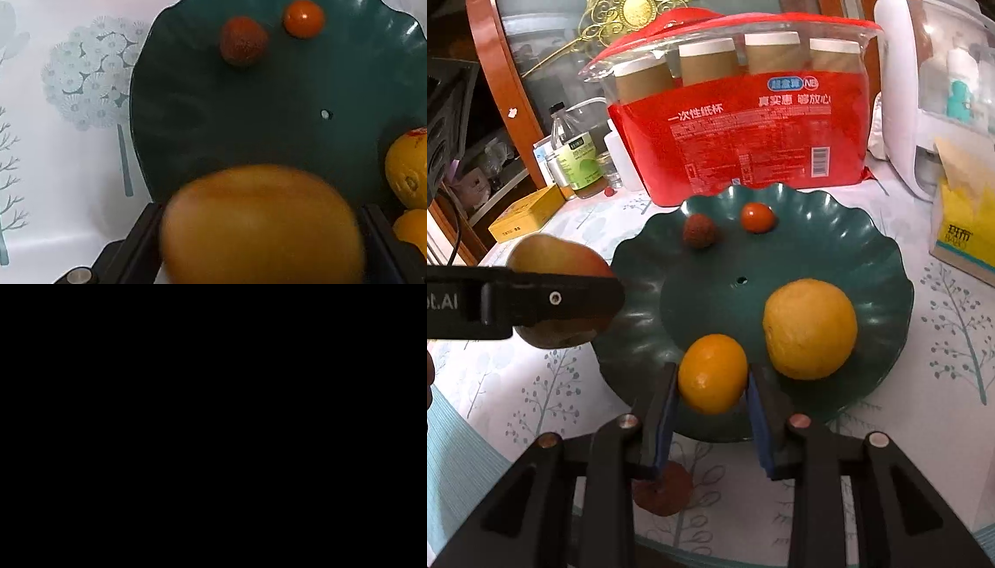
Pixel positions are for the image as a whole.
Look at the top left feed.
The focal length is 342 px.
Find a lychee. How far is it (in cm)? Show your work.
Location: (243, 42)
Endpoints: (225, 61), (257, 22)
Size in pixels = sqrt((257 - 225)**2 + (61 - 22)**2) = 50 px
Actual size ~ 3.0 cm
Distance from the camera = focal length * actual size / size in pixels = 342 * 3.0 / 50 = 20.5 cm
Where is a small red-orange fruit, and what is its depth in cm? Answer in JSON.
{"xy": [304, 18], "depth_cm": 22.5}
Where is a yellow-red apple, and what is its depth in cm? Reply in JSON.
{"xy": [263, 255], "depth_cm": 6.9}
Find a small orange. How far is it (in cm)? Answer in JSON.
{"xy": [423, 236], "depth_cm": 14.3}
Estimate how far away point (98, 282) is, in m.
0.072
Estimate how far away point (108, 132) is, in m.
0.183
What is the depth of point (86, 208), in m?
0.162
